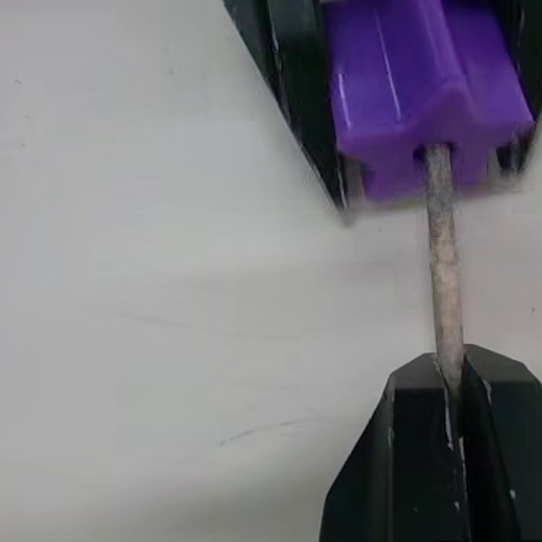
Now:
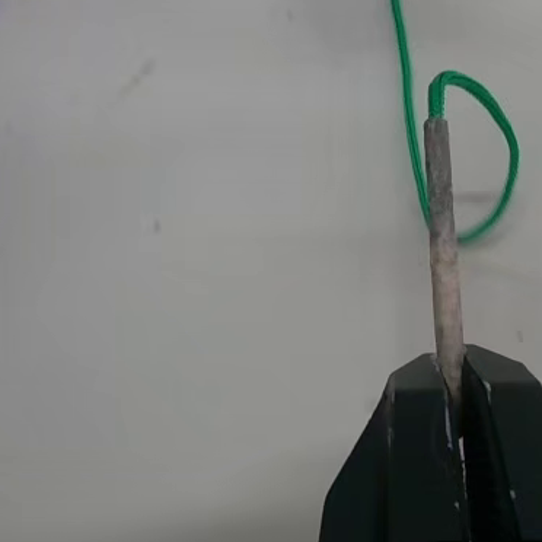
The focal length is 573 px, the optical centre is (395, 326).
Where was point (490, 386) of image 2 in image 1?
on the gripper
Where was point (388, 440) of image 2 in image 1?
on the gripper
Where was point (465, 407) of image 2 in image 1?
on the gripper
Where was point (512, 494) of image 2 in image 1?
on the gripper
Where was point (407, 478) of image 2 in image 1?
on the gripper
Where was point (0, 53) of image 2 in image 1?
out of view
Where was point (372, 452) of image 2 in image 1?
on the gripper
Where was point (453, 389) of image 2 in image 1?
on the gripper
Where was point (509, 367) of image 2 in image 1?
on the gripper
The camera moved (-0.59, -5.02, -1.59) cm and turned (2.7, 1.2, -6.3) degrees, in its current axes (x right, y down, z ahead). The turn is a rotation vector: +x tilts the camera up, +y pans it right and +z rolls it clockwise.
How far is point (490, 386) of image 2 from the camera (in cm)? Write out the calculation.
Match in image 1: it moves with the camera, so can't triangulate
Estimated depth ≈ 7.7 cm
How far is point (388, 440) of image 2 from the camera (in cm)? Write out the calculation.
Match in image 1: it moves with the camera, so can't triangulate
Estimated depth ≈ 7.1 cm
